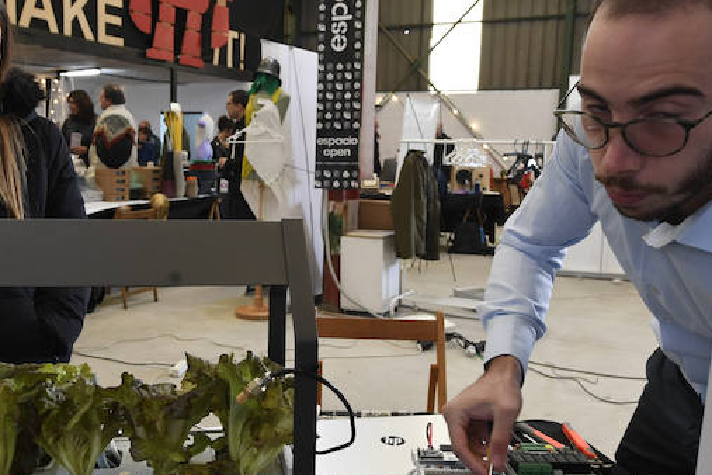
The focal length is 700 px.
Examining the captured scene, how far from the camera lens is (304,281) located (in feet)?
2.44

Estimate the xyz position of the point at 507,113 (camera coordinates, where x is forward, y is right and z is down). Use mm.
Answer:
(12307, 2521, -2105)

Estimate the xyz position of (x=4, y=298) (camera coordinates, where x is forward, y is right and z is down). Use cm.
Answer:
(130, -69, 12)

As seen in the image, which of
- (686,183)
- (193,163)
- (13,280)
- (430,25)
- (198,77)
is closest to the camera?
(13,280)

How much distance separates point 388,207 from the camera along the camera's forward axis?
18.2 ft

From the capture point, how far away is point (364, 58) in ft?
16.1

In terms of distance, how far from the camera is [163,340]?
4.48 metres

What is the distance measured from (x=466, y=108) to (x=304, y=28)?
388cm

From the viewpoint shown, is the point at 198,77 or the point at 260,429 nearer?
the point at 260,429

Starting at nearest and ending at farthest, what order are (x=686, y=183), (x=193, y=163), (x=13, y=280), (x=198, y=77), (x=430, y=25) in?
(x=13, y=280)
(x=686, y=183)
(x=193, y=163)
(x=198, y=77)
(x=430, y=25)

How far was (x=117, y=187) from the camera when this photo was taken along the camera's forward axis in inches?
217

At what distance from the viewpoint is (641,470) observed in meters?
1.38

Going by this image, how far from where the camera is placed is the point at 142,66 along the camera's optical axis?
9291 millimetres

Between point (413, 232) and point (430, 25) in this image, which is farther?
point (430, 25)

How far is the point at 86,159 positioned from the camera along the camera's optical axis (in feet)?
18.8

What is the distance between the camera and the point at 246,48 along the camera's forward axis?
10106 millimetres

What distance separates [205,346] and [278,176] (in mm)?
1371

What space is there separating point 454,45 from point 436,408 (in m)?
11.8

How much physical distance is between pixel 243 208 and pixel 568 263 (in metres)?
3.78

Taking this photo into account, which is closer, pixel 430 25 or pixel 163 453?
pixel 163 453

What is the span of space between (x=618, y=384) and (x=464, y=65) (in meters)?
10.1

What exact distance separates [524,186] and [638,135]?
800 cm

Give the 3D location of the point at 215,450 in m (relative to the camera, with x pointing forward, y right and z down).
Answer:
(0.78, -0.16, 0.24)
